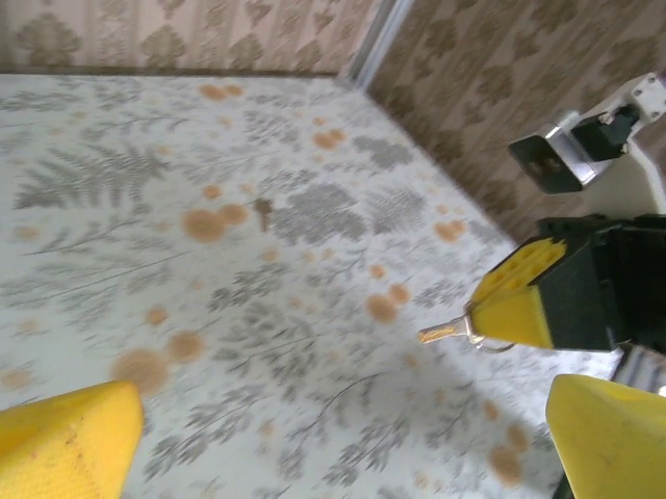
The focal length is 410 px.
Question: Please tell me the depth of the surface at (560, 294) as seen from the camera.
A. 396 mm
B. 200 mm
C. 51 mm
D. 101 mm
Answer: B. 200 mm

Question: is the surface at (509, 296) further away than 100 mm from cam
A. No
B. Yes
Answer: B. Yes

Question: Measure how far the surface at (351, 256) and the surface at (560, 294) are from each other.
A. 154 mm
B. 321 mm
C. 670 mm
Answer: B. 321 mm

